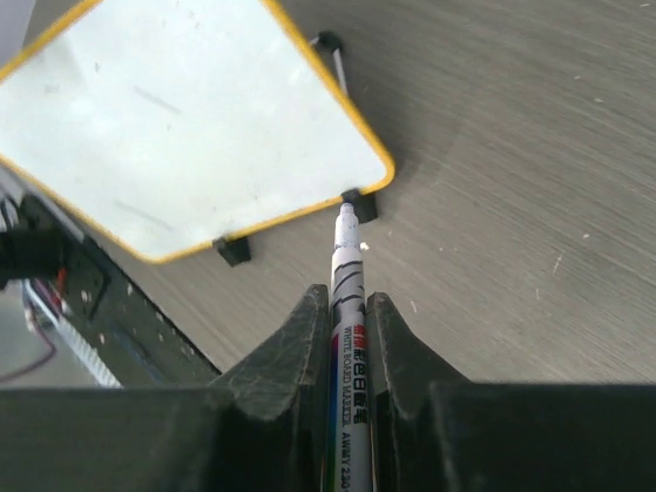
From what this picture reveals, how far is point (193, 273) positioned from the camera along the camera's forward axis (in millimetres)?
531

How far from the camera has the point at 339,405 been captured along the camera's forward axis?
10.9 centimetres

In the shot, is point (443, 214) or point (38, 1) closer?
point (443, 214)

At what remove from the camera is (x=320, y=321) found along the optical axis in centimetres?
11.8

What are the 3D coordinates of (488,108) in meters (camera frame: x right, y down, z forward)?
(0.118, -0.101, 0.364)

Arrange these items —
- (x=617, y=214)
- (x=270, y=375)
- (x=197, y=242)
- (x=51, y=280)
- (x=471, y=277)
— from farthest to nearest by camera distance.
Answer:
(x=51, y=280)
(x=197, y=242)
(x=471, y=277)
(x=617, y=214)
(x=270, y=375)

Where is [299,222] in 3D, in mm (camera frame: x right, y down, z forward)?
(-24, -21, 458)

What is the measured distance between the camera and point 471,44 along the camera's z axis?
37.0 centimetres

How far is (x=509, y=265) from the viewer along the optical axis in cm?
35.8

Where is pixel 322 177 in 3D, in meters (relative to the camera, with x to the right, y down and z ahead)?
(-0.004, -0.052, 0.387)

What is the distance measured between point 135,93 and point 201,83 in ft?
0.170

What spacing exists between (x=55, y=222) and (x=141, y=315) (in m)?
0.187

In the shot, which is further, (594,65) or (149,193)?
(149,193)

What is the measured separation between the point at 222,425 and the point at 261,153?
349 mm

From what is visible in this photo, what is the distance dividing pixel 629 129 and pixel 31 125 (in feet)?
1.415

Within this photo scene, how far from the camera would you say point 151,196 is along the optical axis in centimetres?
44.5

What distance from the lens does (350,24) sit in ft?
1.399

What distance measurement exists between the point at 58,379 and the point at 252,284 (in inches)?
12.98

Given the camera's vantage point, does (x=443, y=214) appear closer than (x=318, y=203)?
Yes

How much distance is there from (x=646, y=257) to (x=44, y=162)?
46.2 centimetres

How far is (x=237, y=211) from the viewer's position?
0.441m

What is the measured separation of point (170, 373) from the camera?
54.9 centimetres

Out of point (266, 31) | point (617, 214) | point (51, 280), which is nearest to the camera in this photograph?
point (266, 31)
